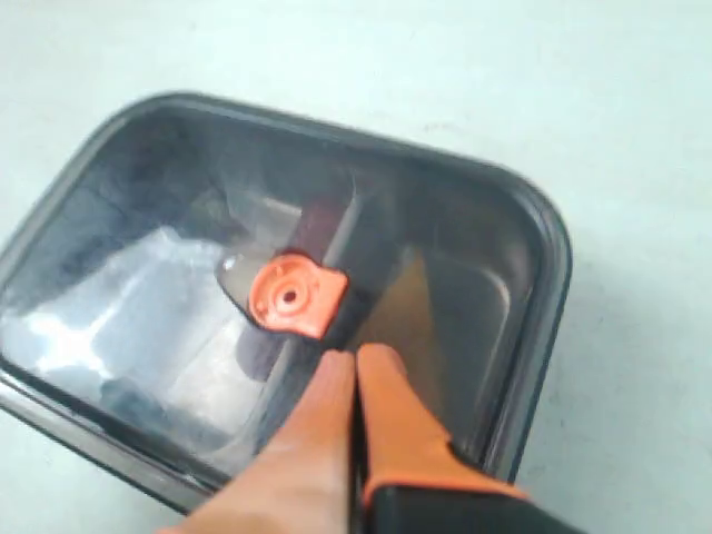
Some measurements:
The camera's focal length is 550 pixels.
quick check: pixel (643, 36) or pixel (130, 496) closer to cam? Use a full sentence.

Of pixel (643, 36) and pixel (130, 496), nearest the camera position is pixel (130, 496).

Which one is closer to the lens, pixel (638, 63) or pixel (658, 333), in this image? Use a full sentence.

Weighing pixel (638, 63) against pixel (658, 333) for camera distance, the nearer is pixel (658, 333).

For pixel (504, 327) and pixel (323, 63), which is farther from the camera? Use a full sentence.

Measured from the camera, the farther of pixel (504, 327) and pixel (323, 63) is pixel (323, 63).

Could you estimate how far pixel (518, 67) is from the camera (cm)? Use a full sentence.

Pixel (518, 67) appears at a camera distance of 34.0 centimetres.

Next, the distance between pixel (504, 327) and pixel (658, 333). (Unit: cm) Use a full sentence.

The segment joining pixel (504, 327) and pixel (658, 333) has a length of 6.9 centimetres.

